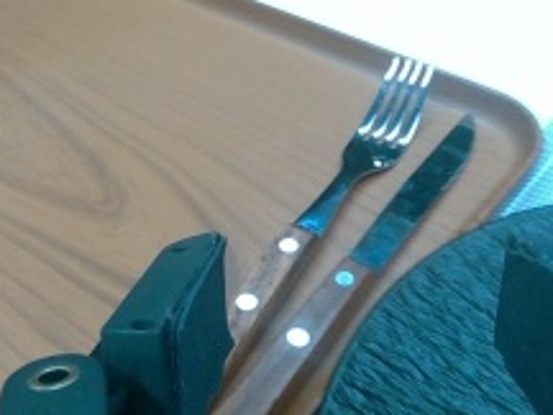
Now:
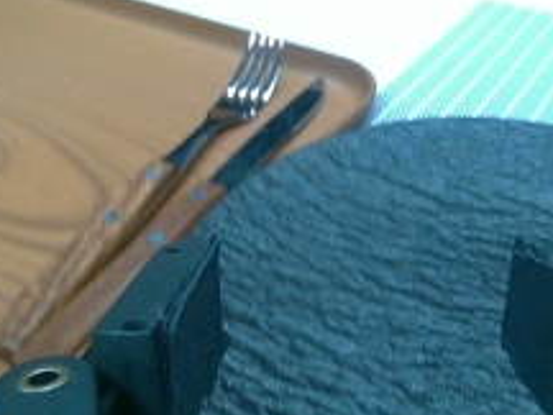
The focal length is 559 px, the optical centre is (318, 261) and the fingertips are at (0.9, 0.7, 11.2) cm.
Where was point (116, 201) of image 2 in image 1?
[250, 278]
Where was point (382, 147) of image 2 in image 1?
out of view
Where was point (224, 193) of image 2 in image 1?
[373, 279]
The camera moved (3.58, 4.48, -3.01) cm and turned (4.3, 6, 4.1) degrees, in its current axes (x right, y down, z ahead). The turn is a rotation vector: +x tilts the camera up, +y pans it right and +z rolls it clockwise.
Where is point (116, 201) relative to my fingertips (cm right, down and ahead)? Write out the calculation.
In image 1: (250, 278)
Lens distortion: small
Corrected for the turn = (250, 278) rotated by (-4.3, -6, -4.1) degrees = (192, 328)
Shift in y = 328 - 201 = 127 px
Pixels from centre = 328 - 261 = 67 px
Depth = (focal length * move down - pixels from centre * move ahead) / shift = (559 * 4.48 - 67 * (-3.01)) / 127 = (2504.32 - (-201.67)) / 127 = 2705.99 / 127 = 21.3 cm
Right of the camera = (x - centre x) * depth / focal length = (116 - 318) * 21.3 / 559 = -7.7 cm
Down from the camera = (y - centre y) * depth / focal length = (201 - 261) * 21.3 / 559 = -2.3 cm
From the fingertips = (right, down, depth) - fingertips = (-7.7, -2.3, 21.3) - (0.9, 0.7, 11.2) = (-8.6, -3.0, 10.1) cm
Between the fingers? no
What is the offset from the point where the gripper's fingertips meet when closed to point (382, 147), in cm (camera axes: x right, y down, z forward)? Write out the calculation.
In image 1: out of view, so can't triangulate
Depth ~ 21.9 cm
Right of the camera = (x - centre x) * depth / focal length = (382 - 318) * 21.9 / 559 = 2.5 cm
Down from the camera = (y - centre y) * depth / focal length = (147 - 261) * 21.9 / 559 = -4.5 cm
From the fingertips = (right, down, depth) - fingertips = (2.5, -4.5, 21.9) - (0.9, 0.7, 11.2) = (1.6, -5.2, 10.7) cm
Between the fingers? no
